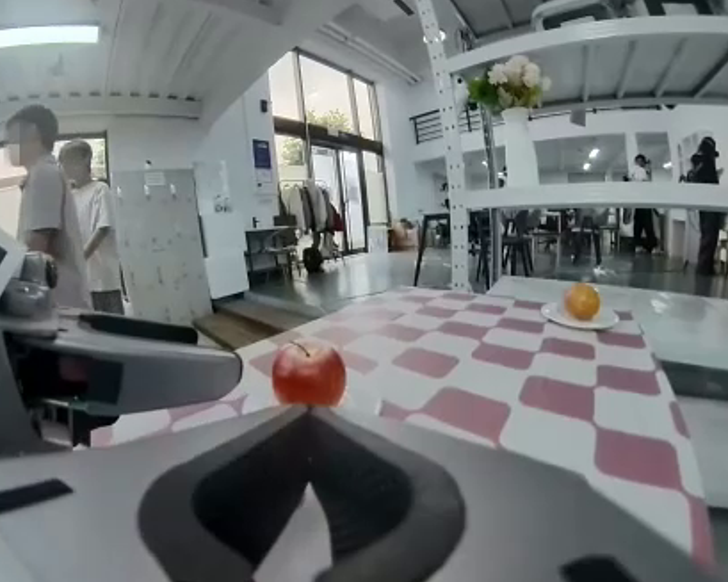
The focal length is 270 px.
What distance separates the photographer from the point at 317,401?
0.242 metres

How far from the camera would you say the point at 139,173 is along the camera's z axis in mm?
2033

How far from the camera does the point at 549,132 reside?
441.9 centimetres

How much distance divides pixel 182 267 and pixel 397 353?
9.659 feet

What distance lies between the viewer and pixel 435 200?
6.179m

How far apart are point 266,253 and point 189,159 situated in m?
1.585

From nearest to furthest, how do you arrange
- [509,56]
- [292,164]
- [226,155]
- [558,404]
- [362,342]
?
[558,404] < [362,342] < [509,56] < [226,155] < [292,164]

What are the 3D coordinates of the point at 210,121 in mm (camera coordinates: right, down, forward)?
(-1871, -2154, 2695)

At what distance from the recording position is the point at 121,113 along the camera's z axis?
1.932 m

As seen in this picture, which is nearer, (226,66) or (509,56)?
(509,56)

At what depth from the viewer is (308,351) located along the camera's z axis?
0.890 ft

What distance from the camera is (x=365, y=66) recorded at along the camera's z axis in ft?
15.566

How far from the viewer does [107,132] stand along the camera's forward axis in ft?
6.360

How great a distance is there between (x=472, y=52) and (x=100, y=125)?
3687 millimetres

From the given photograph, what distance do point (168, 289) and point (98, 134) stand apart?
214.4 centimetres

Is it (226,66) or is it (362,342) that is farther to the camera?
(226,66)

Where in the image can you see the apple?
(308, 374)

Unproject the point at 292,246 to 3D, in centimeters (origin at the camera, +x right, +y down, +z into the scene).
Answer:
(-99.7, -63.0, 366.9)
